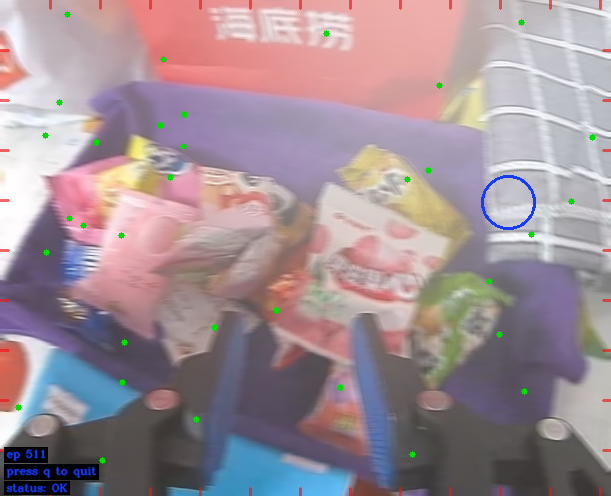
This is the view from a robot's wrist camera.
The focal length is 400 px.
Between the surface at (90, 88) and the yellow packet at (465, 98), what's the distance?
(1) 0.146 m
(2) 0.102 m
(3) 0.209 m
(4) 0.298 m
(4) 0.298 m
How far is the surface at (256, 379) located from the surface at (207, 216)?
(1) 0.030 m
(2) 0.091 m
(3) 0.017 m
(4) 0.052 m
(2) 0.091 m
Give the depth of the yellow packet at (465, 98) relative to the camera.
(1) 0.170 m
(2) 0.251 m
(2) 0.251 m
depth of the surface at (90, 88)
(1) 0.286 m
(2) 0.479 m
(1) 0.286 m
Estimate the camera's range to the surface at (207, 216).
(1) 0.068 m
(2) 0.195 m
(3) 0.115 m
(2) 0.195 m
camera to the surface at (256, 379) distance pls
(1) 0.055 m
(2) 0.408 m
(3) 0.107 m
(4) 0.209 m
(4) 0.209 m
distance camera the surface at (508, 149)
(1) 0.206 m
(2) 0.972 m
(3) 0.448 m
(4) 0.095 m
(1) 0.206 m
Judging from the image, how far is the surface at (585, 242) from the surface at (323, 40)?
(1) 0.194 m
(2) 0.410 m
(1) 0.194 m
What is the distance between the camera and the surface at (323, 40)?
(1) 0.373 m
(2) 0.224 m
(2) 0.224 m
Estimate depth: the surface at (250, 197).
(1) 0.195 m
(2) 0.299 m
(1) 0.195 m
